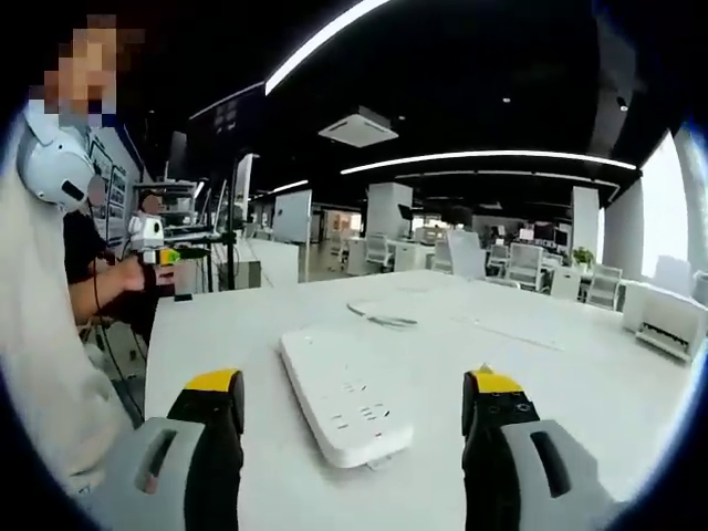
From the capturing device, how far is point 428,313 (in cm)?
53.0

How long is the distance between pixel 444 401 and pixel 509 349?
0.213 metres

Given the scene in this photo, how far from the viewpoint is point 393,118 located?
9.620ft

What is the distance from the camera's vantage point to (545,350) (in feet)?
1.029

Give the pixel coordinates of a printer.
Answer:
[669,321]

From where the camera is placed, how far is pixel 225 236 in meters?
1.021

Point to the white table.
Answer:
(575, 376)

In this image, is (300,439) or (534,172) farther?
(534,172)

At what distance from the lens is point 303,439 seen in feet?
0.534

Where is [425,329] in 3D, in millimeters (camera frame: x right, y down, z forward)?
(144, 120, 441)

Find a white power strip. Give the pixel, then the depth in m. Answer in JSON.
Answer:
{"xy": [345, 394], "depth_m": 0.188}

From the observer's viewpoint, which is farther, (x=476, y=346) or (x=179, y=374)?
(x=476, y=346)

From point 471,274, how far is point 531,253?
1668 mm

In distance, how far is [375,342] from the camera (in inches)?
14.80

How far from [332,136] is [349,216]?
235.8cm

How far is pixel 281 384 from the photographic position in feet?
0.794

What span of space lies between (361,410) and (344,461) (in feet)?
0.162

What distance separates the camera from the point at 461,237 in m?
1.436

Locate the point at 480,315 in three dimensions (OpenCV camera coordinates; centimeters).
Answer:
(32.2, 11.8, 52.0)
